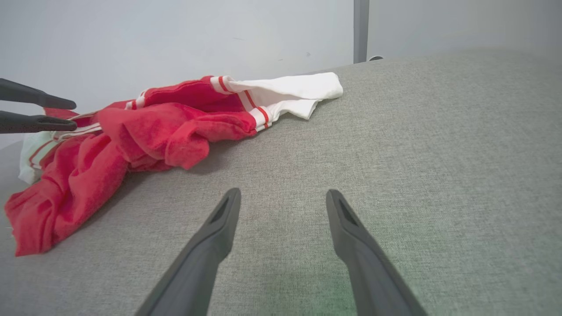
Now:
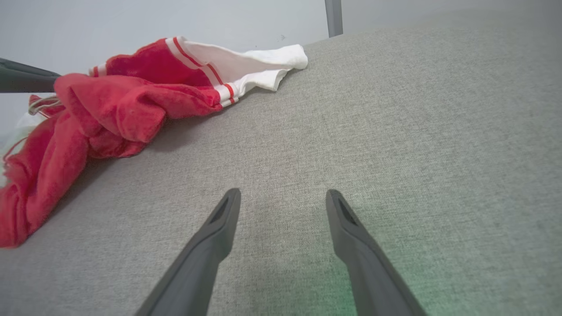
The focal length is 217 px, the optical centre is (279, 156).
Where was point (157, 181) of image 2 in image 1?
[191, 201]
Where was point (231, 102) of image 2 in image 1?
[265, 127]
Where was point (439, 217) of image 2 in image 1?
[472, 276]
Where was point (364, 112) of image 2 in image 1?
[398, 154]
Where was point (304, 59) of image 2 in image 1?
[339, 91]
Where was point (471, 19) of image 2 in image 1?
[503, 63]
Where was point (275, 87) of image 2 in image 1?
[308, 117]
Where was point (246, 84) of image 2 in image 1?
[280, 111]
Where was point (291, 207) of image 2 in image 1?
[326, 248]
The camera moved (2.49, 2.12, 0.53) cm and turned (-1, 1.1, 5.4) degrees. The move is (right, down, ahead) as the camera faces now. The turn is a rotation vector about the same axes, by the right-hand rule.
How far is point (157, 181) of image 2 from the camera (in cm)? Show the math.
Same point in image 1: (191, 201)
Lens distortion: small
Corrected for the turn = (191, 201) rotated by (1, -1.1, -5.4) degrees = (191, 206)
Parallax in x = 191 − 157 = 34 px
Pixels from centre = 191 − 279 = -88 px
Depth = (focal length × move right − pixels from centre × move ahead) ÷ parallax = (217 × 2.49 − (-88) × 0.53) ÷ 34 = (540.33 − (-46.64)) ÷ 34 = 586.97 ÷ 34 = 17.3 cm
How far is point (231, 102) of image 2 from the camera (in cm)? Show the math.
Same point in image 1: (265, 127)
Lens distortion: small
Corrected for the turn = (265, 127) rotated by (1, -1.1, -5.4) degrees = (258, 125)
Parallax in x = 258 − 231 = 27 px
Pixels from centre = 258 − 279 = -21 px
Depth = (focal length × move right − pixels from centre × move ahead) ÷ parallax = (217 × 2.49 − (-21) × 0.53) ÷ 27 = (540.33 − (-11.13)) ÷ 27 = 551.46 ÷ 27 = 20.4 cm
